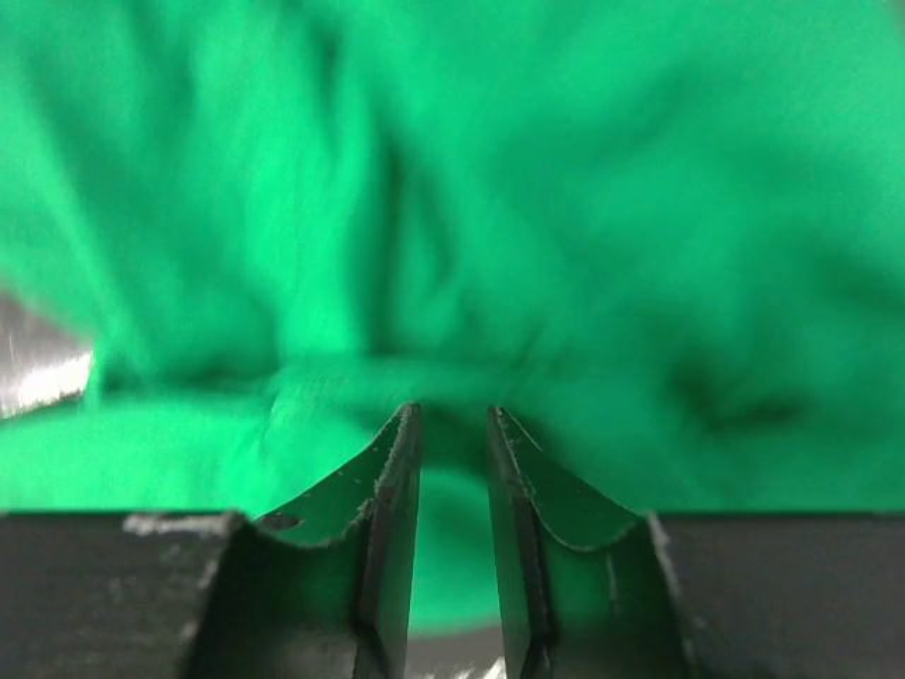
* **the green cloth at <611, 219> sideways correction:** 42 mm to the right
* **the green cloth at <611, 219> distance from lens:** 143 mm
